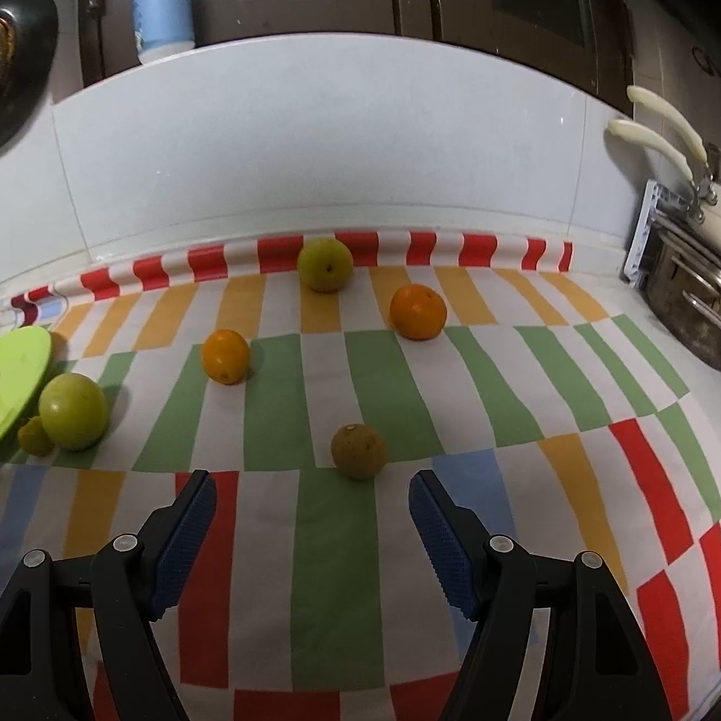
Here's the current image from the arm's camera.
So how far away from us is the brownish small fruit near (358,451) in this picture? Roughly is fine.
15 centimetres
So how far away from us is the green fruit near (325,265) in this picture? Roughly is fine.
27 centimetres
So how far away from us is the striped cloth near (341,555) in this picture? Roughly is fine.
14 centimetres
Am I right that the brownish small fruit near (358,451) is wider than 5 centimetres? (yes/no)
No
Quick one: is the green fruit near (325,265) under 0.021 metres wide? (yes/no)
No
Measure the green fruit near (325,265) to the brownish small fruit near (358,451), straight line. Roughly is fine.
18 centimetres
